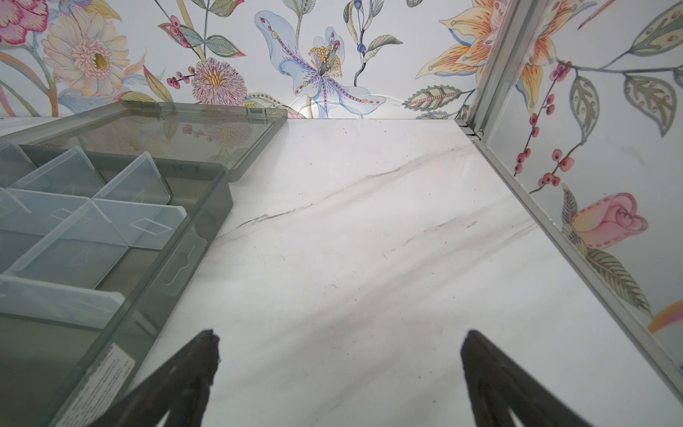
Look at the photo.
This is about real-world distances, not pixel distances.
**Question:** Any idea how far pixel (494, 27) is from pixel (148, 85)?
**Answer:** 55.6 cm

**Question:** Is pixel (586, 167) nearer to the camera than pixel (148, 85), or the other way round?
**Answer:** pixel (586, 167)

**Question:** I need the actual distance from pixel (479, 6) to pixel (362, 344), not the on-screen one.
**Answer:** 44.8 cm

